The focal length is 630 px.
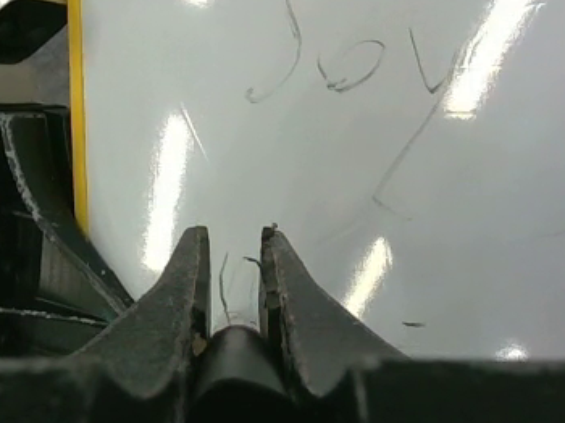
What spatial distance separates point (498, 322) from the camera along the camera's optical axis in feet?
0.64

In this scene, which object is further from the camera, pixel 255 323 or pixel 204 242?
pixel 255 323

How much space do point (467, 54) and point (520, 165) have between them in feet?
0.12

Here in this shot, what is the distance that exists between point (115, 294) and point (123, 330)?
6.11 inches

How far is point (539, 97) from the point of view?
179 millimetres

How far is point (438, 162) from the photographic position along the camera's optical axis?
0.632 feet

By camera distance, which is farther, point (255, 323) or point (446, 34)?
point (255, 323)

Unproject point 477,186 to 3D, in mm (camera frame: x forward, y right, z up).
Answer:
(189, 57, 8)

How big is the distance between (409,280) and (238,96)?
0.08 metres

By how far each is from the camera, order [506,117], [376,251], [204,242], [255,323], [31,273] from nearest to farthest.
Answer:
[204,242] → [506,117] → [376,251] → [255,323] → [31,273]

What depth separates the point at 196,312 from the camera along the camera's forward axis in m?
0.10

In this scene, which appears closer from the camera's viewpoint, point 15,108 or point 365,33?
point 365,33

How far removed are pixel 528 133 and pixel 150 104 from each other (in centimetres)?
12.8

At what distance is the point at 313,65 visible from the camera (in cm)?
20.2

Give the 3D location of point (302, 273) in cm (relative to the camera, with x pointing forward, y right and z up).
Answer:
(11.9, 0.4, -1.1)

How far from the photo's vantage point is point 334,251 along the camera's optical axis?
0.21 meters

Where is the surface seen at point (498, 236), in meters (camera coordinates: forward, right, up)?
(0.190, 0.063, -0.007)

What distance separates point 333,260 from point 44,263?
0.12m

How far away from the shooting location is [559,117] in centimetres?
17.7

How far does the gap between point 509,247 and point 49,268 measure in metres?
0.17

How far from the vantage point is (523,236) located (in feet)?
0.61

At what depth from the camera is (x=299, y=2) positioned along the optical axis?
0.20 meters

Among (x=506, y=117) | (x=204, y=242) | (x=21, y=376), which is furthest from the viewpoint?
(x=506, y=117)
